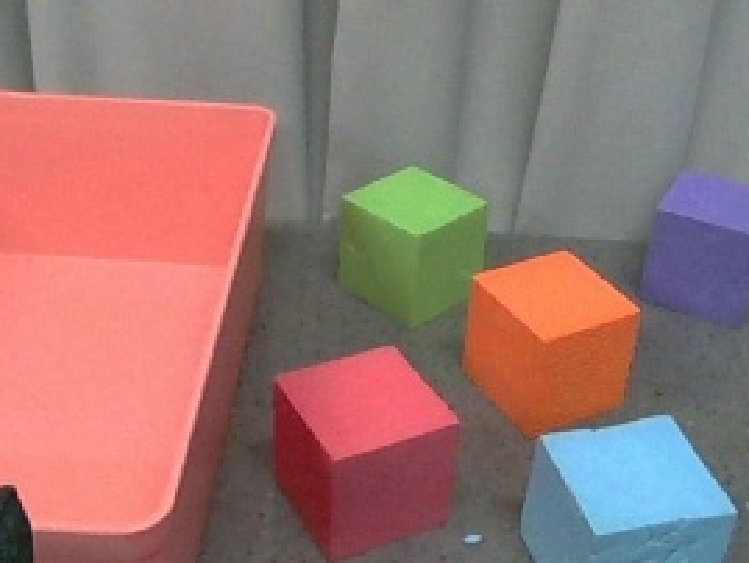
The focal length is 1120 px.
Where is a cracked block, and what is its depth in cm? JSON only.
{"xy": [625, 508], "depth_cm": 43.1}
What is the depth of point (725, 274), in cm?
63.9
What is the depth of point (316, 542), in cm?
48.6
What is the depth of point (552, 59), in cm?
65.4
